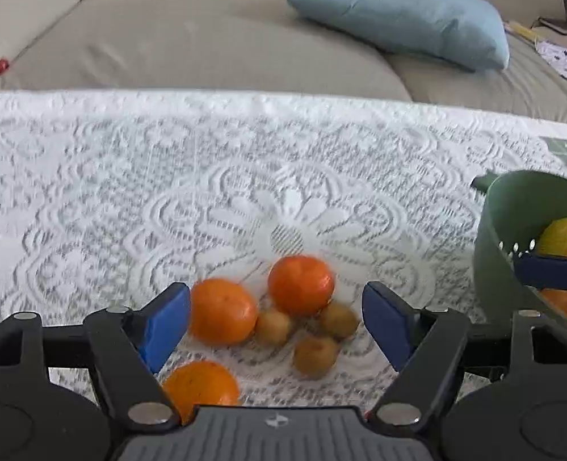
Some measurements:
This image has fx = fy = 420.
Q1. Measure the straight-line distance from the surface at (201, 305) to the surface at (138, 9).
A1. 772mm.

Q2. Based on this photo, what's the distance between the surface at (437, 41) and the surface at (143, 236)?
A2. 655mm.

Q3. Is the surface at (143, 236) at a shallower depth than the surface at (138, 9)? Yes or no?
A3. Yes.

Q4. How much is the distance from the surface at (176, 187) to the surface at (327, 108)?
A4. 254mm.

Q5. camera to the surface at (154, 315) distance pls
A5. 113mm.

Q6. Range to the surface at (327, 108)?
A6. 548mm.

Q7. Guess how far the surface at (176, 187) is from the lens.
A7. 395mm.

